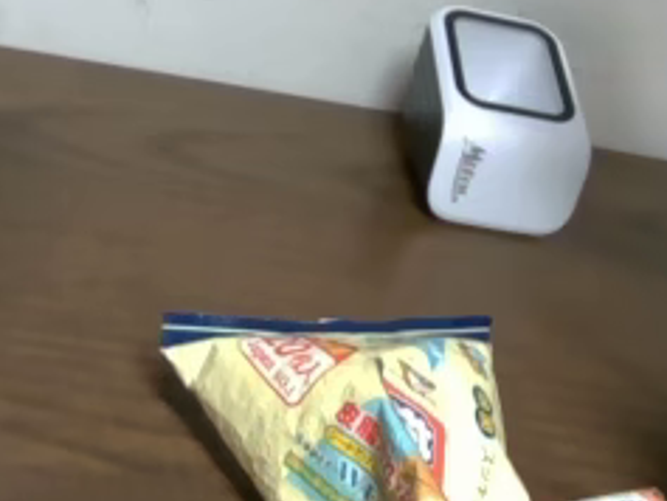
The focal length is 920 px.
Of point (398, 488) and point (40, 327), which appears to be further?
point (40, 327)

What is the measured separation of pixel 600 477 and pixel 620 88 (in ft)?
1.193

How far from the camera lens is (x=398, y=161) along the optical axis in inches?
23.01

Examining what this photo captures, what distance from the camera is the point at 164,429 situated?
0.337 metres

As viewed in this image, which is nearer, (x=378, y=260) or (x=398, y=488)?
(x=398, y=488)

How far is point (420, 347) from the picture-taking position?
0.323 meters

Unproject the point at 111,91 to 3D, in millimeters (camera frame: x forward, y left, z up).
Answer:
(560, 139, 98)

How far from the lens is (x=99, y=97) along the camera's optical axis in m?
0.553

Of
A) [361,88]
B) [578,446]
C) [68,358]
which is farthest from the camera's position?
[361,88]

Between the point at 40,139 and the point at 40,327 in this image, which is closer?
the point at 40,327

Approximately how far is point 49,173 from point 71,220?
44 mm

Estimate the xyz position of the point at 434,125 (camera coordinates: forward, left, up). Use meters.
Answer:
(0.528, -0.056, 0.071)

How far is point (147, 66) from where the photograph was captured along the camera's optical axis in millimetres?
602

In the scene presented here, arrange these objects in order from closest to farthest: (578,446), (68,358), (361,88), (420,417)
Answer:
1. (420,417)
2. (68,358)
3. (578,446)
4. (361,88)

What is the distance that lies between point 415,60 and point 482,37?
83 mm

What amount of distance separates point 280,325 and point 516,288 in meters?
0.195

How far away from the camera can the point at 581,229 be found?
1.875 ft

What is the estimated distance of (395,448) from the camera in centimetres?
27.5

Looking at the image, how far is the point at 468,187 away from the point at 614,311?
10.2cm

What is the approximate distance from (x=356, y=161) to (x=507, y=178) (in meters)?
0.099

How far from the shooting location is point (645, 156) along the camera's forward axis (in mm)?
704

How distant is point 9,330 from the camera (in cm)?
35.8

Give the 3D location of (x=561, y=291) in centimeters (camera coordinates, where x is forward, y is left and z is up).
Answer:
(50.1, -12.0, -2.2)
